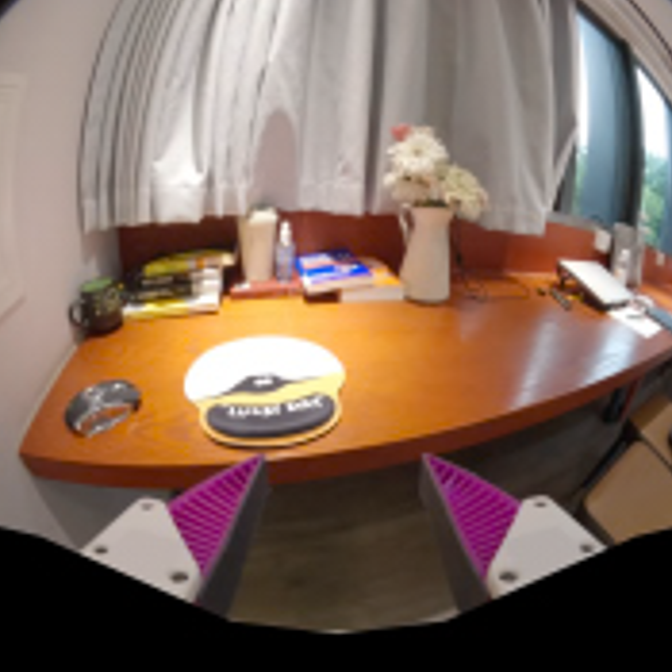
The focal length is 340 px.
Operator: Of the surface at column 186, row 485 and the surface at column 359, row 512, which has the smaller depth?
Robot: surface at column 186, row 485
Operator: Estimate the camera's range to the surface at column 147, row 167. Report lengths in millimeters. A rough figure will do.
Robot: 496
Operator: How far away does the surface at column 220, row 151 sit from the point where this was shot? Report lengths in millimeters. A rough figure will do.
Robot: 549
